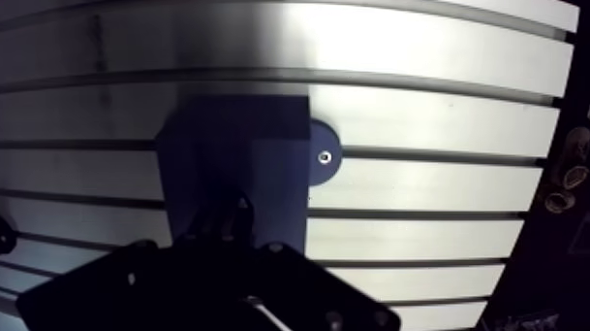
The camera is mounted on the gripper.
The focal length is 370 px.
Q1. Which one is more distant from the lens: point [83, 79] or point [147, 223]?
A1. Between point [83, 79] and point [147, 223], the more distant from the lens is point [147, 223].

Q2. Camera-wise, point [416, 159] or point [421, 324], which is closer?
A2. Between point [421, 324] and point [416, 159], the nearer to the camera turns out to be point [416, 159].

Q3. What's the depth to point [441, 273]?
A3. From the viewpoint of this photo, point [441, 273] is 29.7 centimetres away.

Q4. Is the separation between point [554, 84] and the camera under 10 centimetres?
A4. no

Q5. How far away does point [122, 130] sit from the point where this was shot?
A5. Point [122, 130] sits 24.2 centimetres from the camera.

